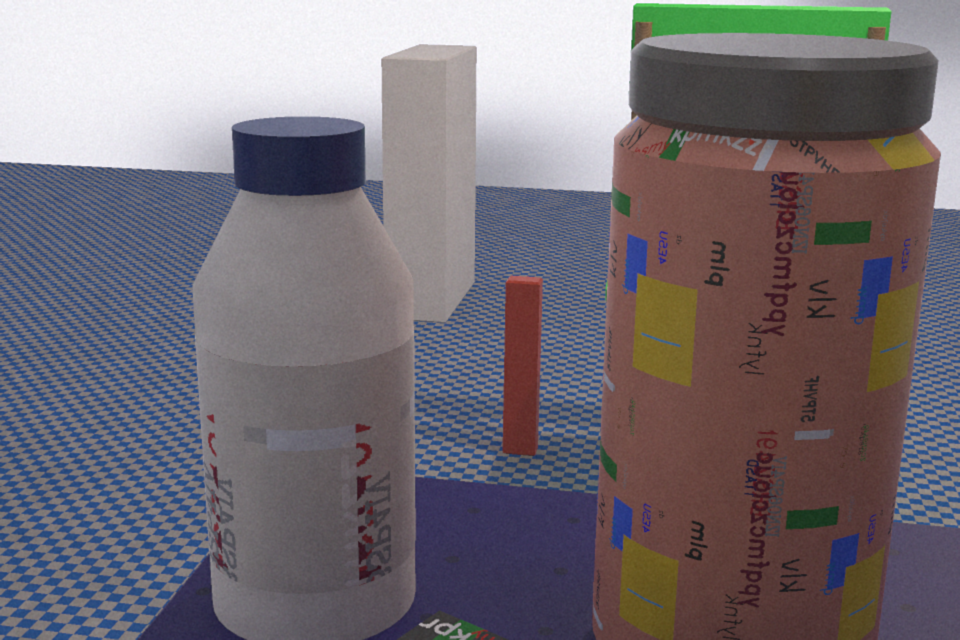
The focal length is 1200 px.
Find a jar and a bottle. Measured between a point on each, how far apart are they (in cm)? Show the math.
Jar: at (760, 334), depth ≈ 22.8 cm
Bottle: at (306, 392), depth ≈ 26.5 cm
Difference across the image ≈ 9.3 cm
Depth difference = 26.5 − 22.8 = 3.7 cm
Total distance = √(difference across the image² + depth difference²) = √(9.3² + 3.7²) = 10.0 cm
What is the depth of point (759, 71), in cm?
21.6
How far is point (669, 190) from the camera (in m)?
0.23
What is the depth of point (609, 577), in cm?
26.7
